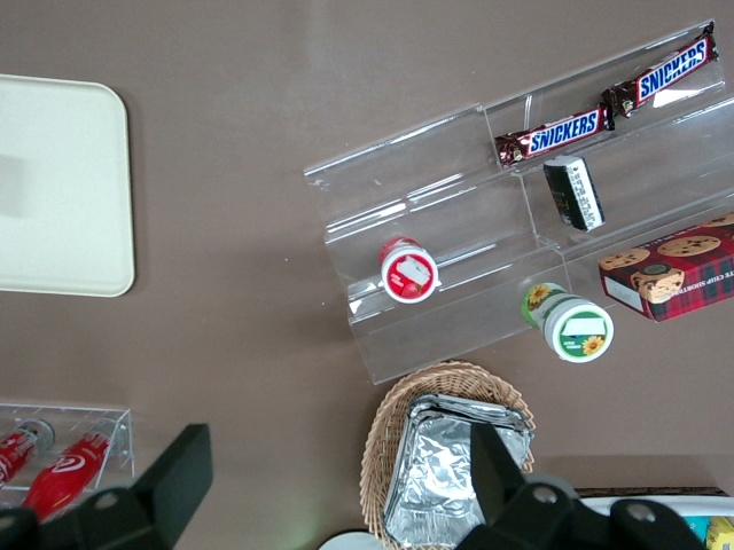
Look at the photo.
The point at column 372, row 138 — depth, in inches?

I'd say 21.8 inches.

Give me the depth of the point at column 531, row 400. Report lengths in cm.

Roughly 64.7 centimeters from the viewpoint.

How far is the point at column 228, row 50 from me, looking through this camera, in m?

About 0.528 meters from the camera.

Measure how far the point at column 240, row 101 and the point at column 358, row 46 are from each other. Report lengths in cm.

Close to 15.3 centimeters.

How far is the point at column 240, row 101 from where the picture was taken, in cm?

Maybe 54.3 centimeters.

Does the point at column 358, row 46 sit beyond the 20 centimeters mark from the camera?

Yes

